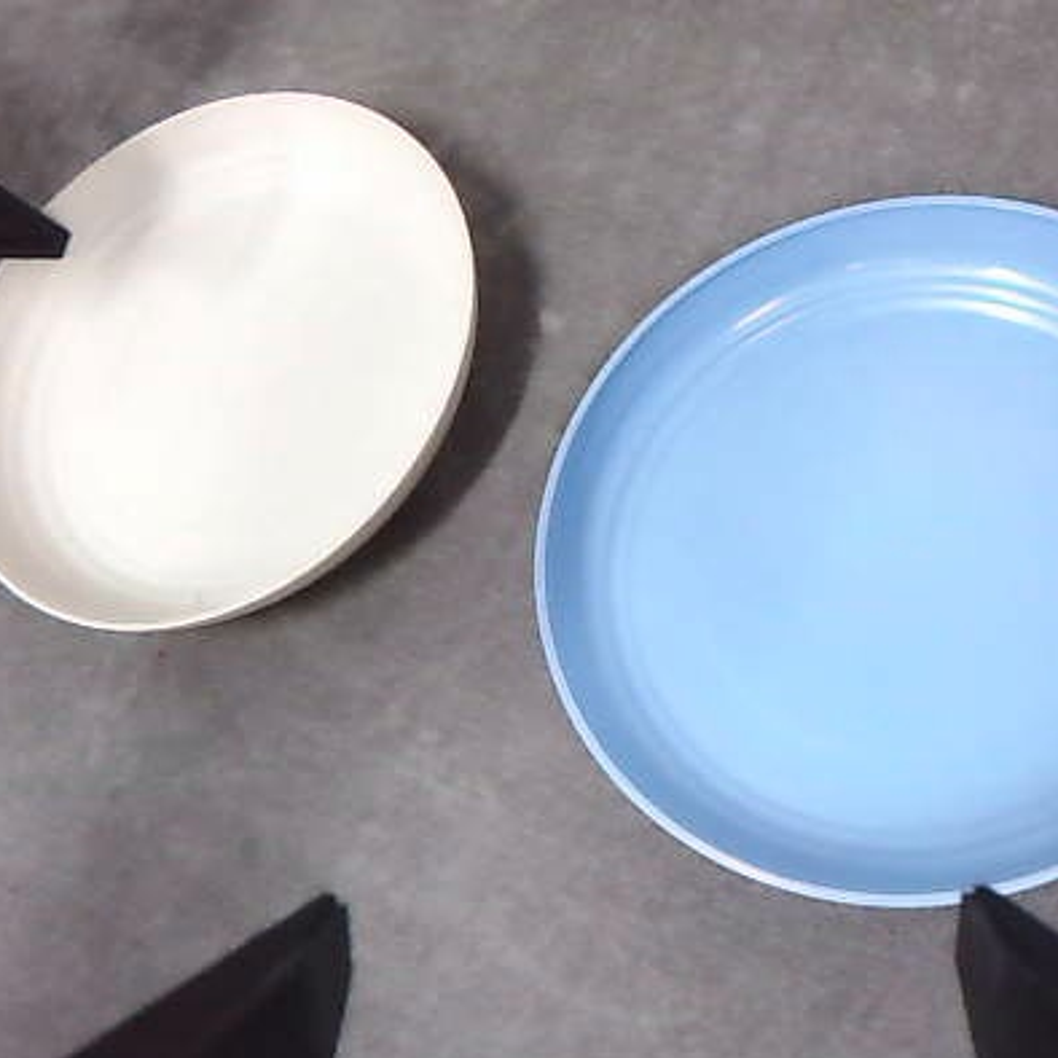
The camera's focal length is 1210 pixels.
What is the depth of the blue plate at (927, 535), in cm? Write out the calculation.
Actual size ~ 19.9 cm
Edge pixels: (923, 200), (923, 903)
Size in pixels = 903 - 200 = 703 px
Depth = focal length * actual size / size in pixels = 1210 * 19.9 / 703 = 34.3 cm
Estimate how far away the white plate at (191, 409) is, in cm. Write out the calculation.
Actual size ~ 19.5 cm
Edge pixels: (28, 599), (402, 131)
Size in pixels = sqrt((402 - 28)**2 + (599 - 131)**2) = 599 px
Depth = focal length * actual size / size in pixels = 1210 * 19.5 / 599 = 39.4 cm
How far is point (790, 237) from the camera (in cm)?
35.8
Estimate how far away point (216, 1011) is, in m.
0.10
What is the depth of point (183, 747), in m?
0.39
